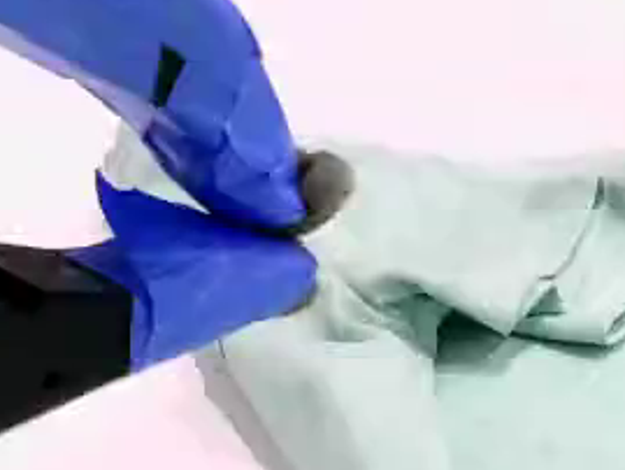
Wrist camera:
### What's the depth to the point at column 94, row 436?
Roughly 232 mm from the viewpoint.

### Give me the depth of the point at column 194, row 419.
The camera is 234 mm from the point at column 194, row 419.

### I'd like to know which is nearer the camera: the point at column 126, row 419 or the point at column 507, row 440.
The point at column 507, row 440 is in front.

